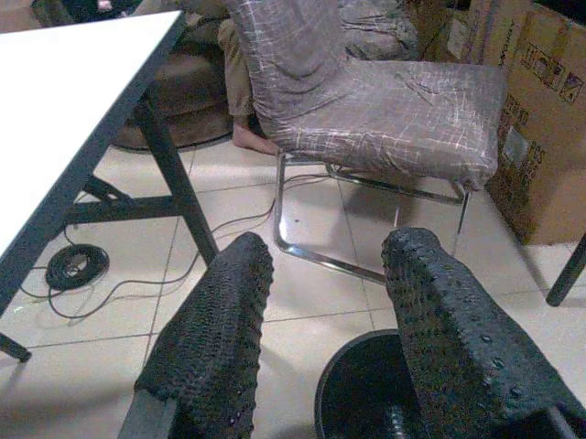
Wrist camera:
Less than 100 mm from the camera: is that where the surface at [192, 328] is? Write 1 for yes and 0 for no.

1

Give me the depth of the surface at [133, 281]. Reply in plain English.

The z-distance from the camera to the surface at [133, 281] is 1031 mm.

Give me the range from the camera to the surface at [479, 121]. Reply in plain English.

The depth of the surface at [479, 121] is 709 mm.

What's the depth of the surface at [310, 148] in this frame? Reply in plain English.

Measured from the camera, the surface at [310, 148] is 766 mm away.

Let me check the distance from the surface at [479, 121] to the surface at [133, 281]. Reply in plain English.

The direct distance between the surface at [479, 121] and the surface at [133, 281] works out to 932 mm.

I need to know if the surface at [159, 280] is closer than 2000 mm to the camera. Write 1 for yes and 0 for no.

1

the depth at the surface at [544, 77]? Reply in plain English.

The estimated depth of the surface at [544, 77] from the camera is 844 mm.

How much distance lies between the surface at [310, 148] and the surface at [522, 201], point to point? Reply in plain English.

The estimated distance from the surface at [522, 201] to the surface at [310, 148] is 597 mm.

